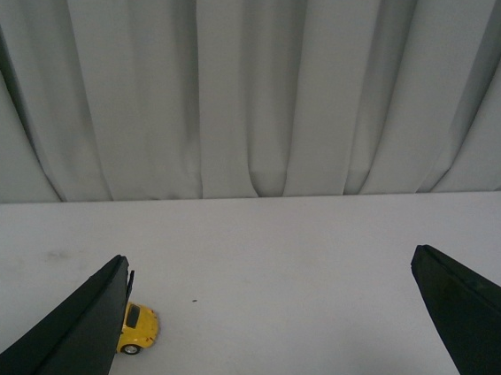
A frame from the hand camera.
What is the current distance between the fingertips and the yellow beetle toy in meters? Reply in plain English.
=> The gap is 0.27 metres.
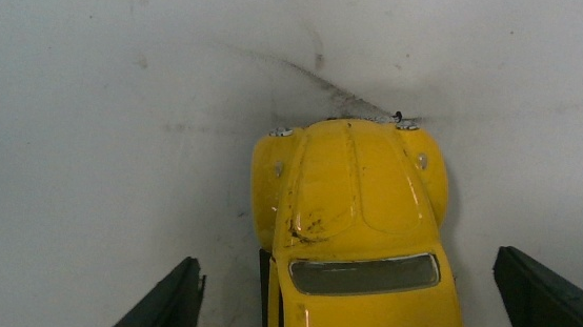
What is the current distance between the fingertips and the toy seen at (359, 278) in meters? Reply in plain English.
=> The gap is 0.02 metres.
